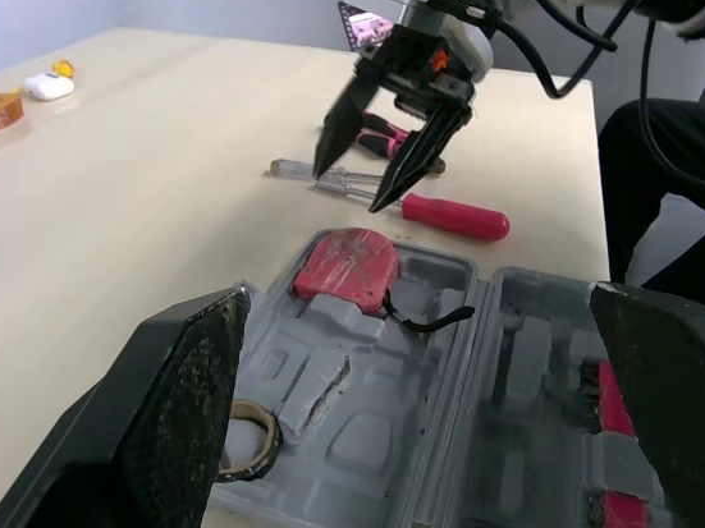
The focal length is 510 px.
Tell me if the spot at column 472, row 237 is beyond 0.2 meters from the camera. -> Yes
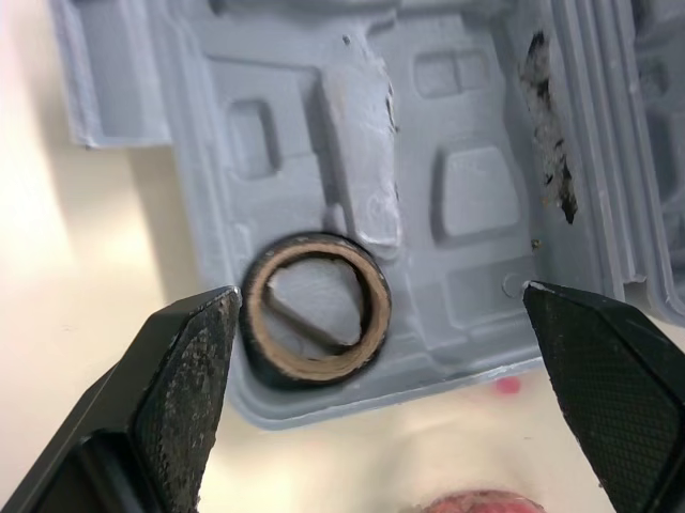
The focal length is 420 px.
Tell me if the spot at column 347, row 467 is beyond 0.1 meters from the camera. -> Yes
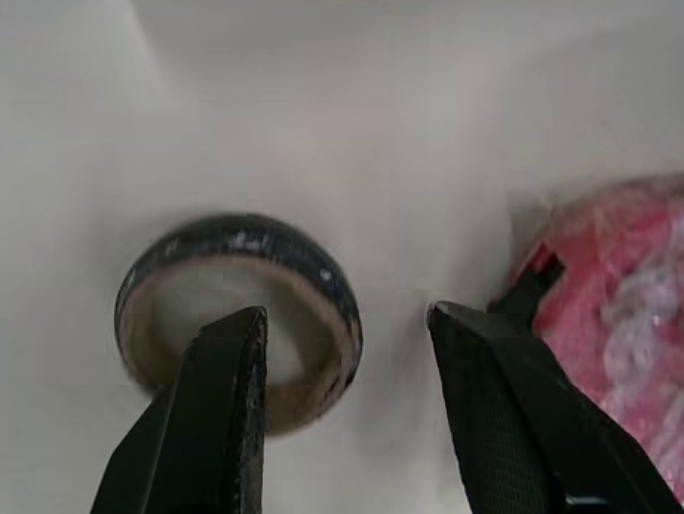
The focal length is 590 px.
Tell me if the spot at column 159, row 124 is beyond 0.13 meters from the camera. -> No
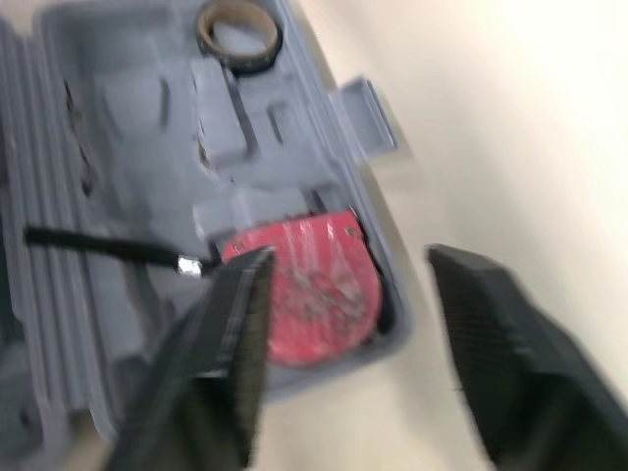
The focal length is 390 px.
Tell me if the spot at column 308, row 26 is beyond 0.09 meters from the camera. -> Yes
